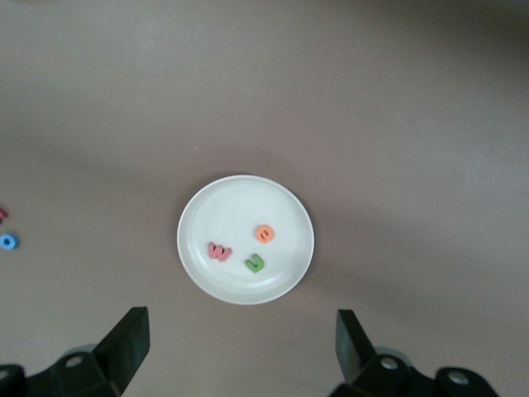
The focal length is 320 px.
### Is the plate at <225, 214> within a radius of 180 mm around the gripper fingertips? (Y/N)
N

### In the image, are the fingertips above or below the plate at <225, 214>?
below

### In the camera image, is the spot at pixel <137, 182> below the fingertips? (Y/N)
N

